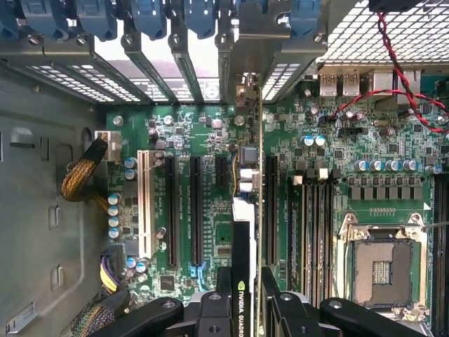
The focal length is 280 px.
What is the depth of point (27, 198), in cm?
14.7
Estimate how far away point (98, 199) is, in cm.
22.2
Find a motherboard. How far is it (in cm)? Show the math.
Position in the image: (348, 189)
Edges: (108, 191), (440, 219)
Size in the image = sqrt((440 - 108)^2 + (219 - 191)^2) = 333 px
Actual size ≈ 28.0 cm
Depth = focal length * actual size / size in the image = 280 * 28.0 / 333 = 23.5 cm
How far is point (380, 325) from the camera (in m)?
0.09
